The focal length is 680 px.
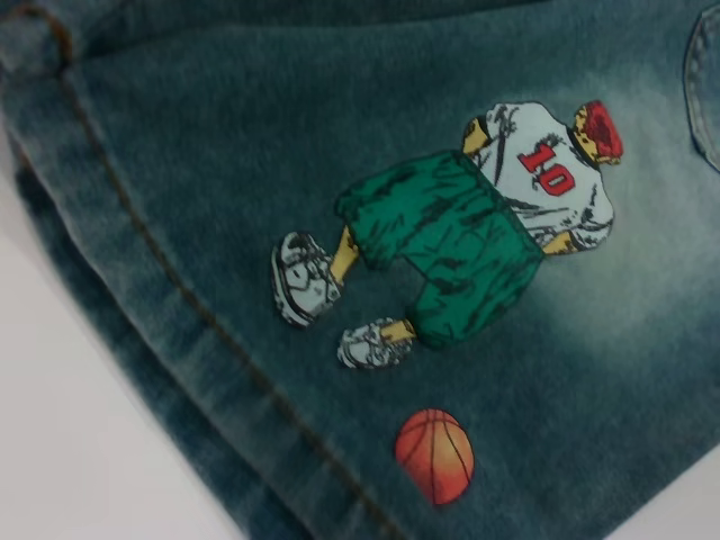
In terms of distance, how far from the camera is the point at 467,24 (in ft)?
0.754

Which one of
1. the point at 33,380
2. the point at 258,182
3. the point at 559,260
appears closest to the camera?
the point at 33,380

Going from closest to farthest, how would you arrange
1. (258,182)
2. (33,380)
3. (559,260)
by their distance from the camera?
1. (33,380)
2. (258,182)
3. (559,260)

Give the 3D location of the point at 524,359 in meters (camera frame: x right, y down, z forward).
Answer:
(0.057, 0.027, 0.230)

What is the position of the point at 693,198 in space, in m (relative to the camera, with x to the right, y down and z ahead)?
(0.141, -0.033, 0.287)

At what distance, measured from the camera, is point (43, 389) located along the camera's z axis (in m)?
0.163

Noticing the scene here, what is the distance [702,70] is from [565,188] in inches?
4.23

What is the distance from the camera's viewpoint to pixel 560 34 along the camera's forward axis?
0.251 meters

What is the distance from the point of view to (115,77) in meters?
0.173

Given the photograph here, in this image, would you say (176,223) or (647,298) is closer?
(176,223)

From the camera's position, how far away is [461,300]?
0.720 ft

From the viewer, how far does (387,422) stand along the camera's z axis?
0.202 meters

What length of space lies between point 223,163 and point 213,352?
5.2 centimetres

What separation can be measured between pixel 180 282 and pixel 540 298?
12.5 centimetres

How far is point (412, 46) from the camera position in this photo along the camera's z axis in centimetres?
21.9

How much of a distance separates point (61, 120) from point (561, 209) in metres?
0.167

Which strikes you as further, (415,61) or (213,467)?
(415,61)

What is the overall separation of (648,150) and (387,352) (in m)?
0.151

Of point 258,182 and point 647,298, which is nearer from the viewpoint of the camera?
point 258,182

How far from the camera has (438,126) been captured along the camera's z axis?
230 millimetres

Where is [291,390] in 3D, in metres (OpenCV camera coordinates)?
(-0.017, 0.030, 0.185)

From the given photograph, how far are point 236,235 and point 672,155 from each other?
194 millimetres

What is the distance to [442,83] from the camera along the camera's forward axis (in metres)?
0.229
